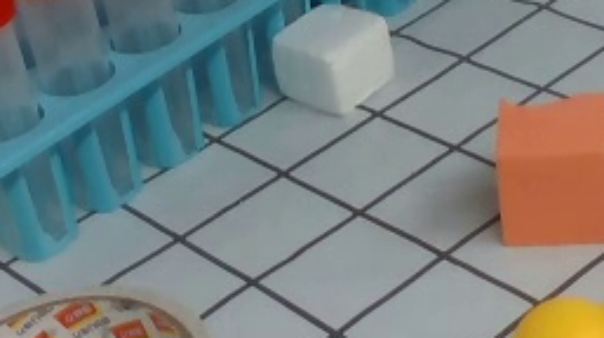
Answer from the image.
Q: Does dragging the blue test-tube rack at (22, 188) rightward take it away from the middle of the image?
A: No
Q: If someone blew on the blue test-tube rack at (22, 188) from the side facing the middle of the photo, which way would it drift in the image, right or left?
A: Left
